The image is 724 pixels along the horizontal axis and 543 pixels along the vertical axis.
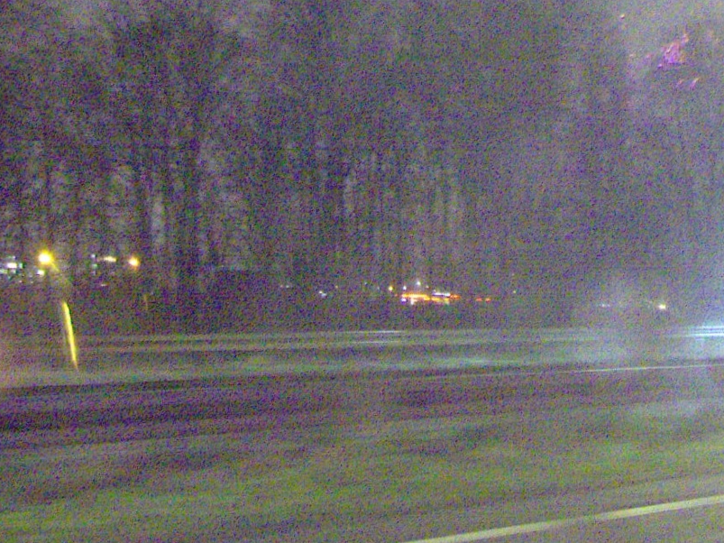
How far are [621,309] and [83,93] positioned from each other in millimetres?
17411

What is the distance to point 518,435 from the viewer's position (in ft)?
23.8

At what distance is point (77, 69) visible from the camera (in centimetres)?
3072

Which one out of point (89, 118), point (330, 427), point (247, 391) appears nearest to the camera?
point (247, 391)

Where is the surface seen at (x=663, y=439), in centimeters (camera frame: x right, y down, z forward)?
(258, 138, 738)

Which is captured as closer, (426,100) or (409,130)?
(409,130)

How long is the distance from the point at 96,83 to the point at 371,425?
1024 inches

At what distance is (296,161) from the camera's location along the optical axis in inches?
993

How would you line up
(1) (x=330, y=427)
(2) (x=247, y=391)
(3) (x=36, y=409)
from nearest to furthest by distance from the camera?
(3) (x=36, y=409) → (2) (x=247, y=391) → (1) (x=330, y=427)

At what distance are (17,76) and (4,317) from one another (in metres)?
16.3

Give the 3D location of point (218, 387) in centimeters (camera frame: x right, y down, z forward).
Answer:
(-94, 74, 599)

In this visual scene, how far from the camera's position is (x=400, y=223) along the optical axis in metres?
23.7

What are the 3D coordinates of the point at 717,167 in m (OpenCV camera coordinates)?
(20.35, -5.75, 49.25)

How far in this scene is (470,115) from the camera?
24.9m

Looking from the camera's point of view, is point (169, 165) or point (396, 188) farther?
point (169, 165)

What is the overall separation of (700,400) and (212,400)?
4.83 metres

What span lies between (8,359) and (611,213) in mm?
29039

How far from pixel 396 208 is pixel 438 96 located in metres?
3.21

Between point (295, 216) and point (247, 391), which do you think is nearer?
point (247, 391)

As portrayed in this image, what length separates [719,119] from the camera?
1935 inches

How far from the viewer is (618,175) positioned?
33.3m

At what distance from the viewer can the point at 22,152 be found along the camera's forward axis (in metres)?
27.2

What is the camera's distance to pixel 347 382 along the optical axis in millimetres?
6418
